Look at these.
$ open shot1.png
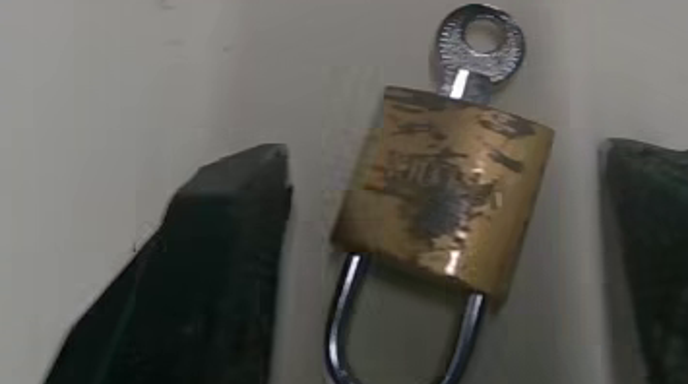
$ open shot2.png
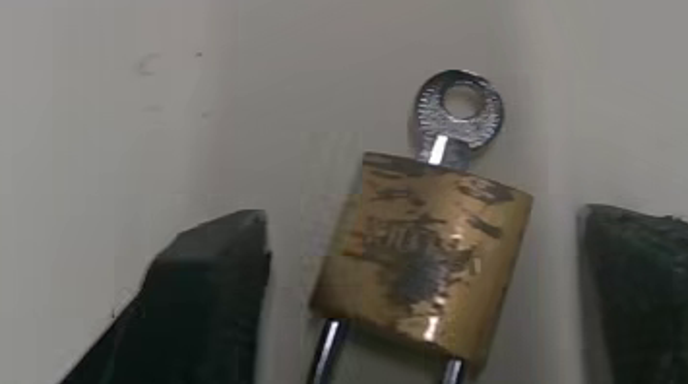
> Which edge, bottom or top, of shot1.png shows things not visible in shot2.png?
Bottom.
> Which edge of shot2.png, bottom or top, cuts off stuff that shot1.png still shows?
Bottom.
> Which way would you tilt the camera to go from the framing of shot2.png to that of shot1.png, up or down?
Down.
